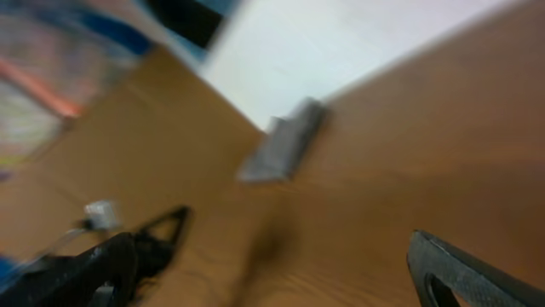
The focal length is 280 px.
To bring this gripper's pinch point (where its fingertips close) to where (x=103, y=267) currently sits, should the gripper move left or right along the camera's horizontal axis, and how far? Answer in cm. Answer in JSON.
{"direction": "left", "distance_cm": 4.7}

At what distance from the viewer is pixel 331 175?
1.637 feet

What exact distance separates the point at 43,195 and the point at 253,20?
85.7cm

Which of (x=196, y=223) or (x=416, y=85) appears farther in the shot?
(x=196, y=223)

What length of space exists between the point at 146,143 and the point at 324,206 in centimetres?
78.3

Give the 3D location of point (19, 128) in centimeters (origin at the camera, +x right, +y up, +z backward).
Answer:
(-81.7, 7.8, -89.1)

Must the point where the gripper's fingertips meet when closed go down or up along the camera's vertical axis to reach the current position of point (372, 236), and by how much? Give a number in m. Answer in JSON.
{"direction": "down", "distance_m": 0.067}

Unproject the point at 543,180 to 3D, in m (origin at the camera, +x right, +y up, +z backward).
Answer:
(0.230, -0.024, -0.231)

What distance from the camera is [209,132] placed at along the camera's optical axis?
1091mm

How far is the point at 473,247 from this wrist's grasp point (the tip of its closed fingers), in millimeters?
232

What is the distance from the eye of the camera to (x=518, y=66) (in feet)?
1.093

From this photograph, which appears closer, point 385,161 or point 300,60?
point 385,161

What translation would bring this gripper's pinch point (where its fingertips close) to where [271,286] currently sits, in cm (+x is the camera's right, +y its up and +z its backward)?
(0.2, -16.9, -32.5)

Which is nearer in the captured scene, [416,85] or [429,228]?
[429,228]

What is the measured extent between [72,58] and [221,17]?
56.8cm

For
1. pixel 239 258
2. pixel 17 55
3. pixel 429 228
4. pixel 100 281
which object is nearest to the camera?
pixel 100 281

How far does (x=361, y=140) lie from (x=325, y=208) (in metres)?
0.147

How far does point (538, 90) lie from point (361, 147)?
0.779 feet

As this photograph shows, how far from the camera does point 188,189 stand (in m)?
1.024

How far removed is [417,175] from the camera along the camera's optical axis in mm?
341

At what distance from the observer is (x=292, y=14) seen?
65.4cm

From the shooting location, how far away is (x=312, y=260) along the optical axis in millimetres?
386

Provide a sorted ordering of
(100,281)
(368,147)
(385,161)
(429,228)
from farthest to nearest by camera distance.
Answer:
(368,147)
(385,161)
(429,228)
(100,281)

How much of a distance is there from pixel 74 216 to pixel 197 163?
0.430 metres

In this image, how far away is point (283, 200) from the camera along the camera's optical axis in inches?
22.94

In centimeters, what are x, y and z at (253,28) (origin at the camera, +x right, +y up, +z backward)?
(-4.5, 33.6, -74.9)

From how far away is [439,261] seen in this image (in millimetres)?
77
